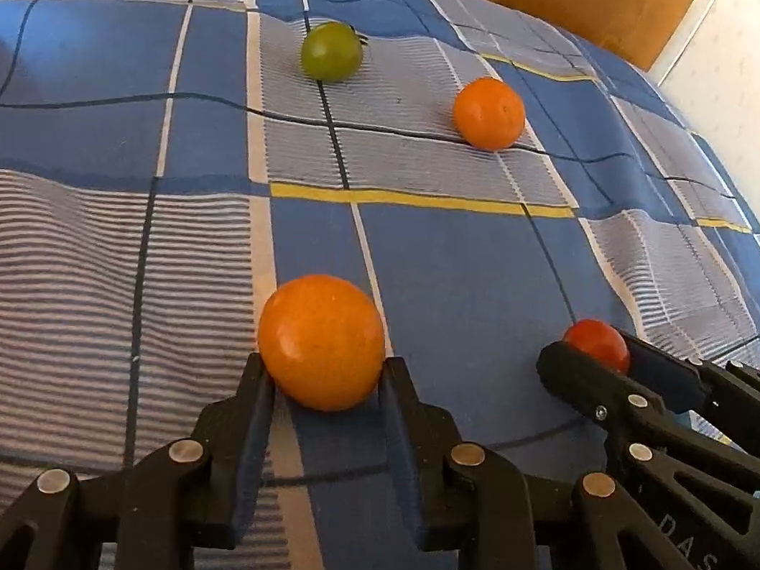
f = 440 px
the large orange at (x=321, y=330) width across ... 1.3 inches
more distant of the green tomato / the large orange at (x=321, y=330) ... The green tomato
